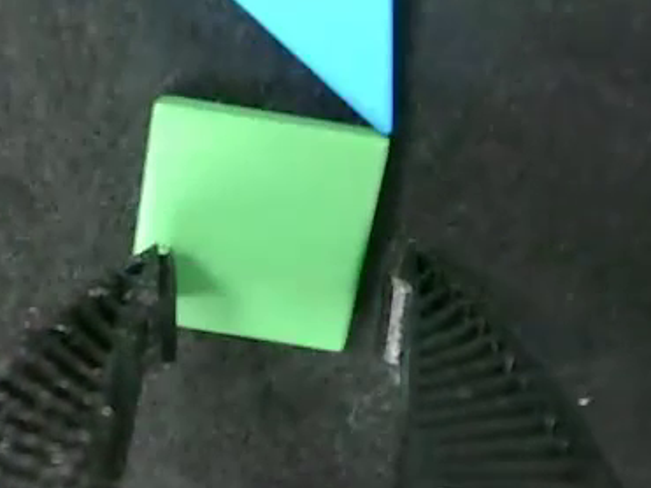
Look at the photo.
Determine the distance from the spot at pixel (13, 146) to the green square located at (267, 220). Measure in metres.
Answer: approx. 0.043 metres
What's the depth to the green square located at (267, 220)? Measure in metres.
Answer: approx. 0.121 metres
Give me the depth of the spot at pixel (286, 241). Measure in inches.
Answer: approx. 4.8 inches
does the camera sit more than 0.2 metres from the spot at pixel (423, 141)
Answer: no
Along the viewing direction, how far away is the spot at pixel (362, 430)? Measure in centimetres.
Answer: approx. 14.5 centimetres
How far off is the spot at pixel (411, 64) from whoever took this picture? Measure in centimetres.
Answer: approx. 12.3 centimetres
